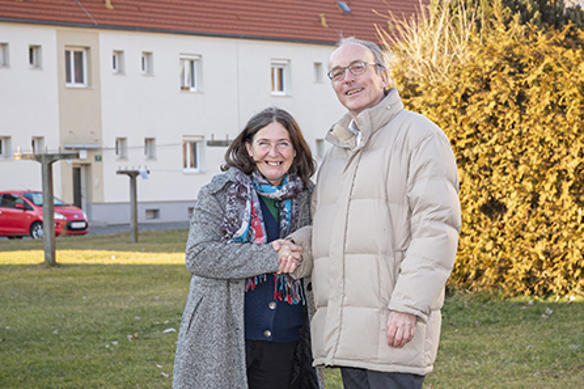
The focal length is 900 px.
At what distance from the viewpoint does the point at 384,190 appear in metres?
3.70

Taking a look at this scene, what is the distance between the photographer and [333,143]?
3.97 meters

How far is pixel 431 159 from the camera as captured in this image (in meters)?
3.62

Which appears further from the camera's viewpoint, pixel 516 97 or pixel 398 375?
pixel 516 97

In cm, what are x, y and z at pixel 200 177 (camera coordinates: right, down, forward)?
(-394, -74, 3896)

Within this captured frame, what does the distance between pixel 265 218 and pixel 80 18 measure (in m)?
33.4

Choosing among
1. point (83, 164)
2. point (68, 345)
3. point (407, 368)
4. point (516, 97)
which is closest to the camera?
point (407, 368)

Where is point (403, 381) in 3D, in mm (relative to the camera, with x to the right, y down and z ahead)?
(454, 760, 3649)

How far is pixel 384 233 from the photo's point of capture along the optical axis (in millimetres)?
3668

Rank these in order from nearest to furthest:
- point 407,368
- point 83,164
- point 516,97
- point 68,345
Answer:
point 407,368, point 68,345, point 516,97, point 83,164

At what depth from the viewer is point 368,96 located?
3944mm

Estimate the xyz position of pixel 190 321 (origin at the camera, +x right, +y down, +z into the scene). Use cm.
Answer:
(-45, 57, 400)

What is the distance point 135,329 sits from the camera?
9.91 metres

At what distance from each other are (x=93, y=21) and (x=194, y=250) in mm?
33492

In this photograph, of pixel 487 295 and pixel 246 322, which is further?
pixel 487 295

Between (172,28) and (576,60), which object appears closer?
(576,60)

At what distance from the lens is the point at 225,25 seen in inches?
1538

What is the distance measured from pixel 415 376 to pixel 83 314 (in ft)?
26.1

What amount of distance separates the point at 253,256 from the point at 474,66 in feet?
25.3

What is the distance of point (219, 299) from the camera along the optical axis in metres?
3.96

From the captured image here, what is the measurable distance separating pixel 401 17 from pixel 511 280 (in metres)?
33.7

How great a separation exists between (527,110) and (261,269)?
293 inches

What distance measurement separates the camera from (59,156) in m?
17.8
